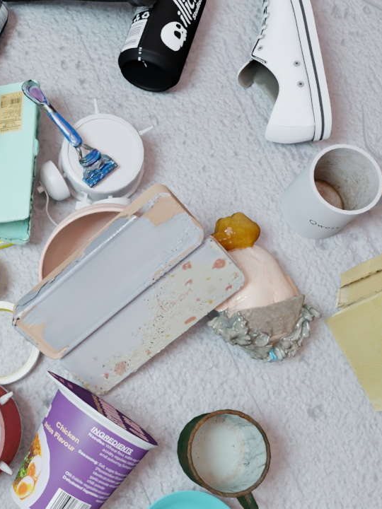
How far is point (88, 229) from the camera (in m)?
0.683
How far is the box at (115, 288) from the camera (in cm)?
68.2
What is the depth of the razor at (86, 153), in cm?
73.0
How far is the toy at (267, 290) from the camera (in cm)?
73.8
